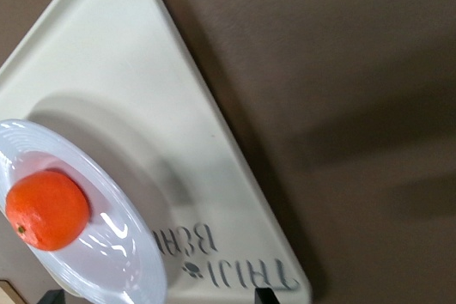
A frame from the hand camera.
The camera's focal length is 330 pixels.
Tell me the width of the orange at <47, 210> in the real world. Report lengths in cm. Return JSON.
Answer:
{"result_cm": 6.3}
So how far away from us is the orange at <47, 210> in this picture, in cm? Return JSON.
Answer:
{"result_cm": 26.9}
